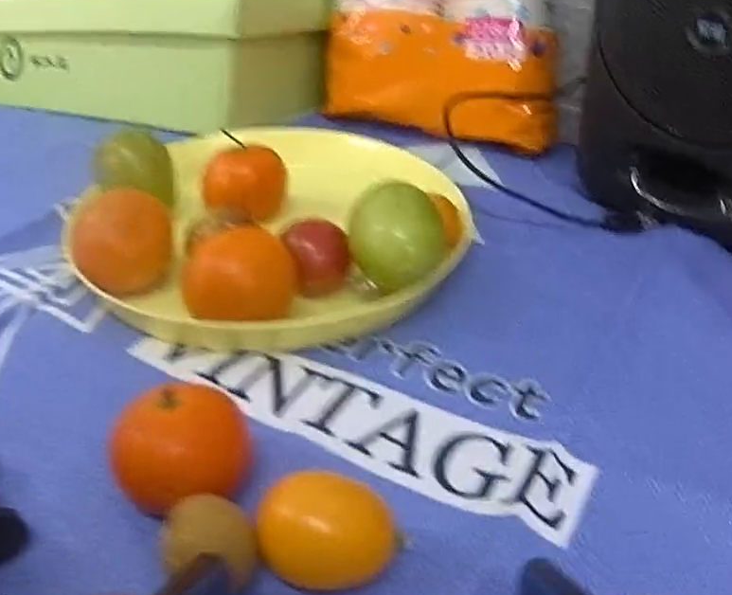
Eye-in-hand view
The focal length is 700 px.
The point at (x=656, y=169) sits 35.5 centimeters from the camera.
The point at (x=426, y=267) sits 27.6 centimeters from the camera.
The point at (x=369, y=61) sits 42.6 centimeters from the camera.
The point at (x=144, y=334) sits 26.3 centimeters from the camera.
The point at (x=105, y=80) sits 45.2 centimeters from the camera.
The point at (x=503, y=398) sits 24.1 centimeters from the camera.
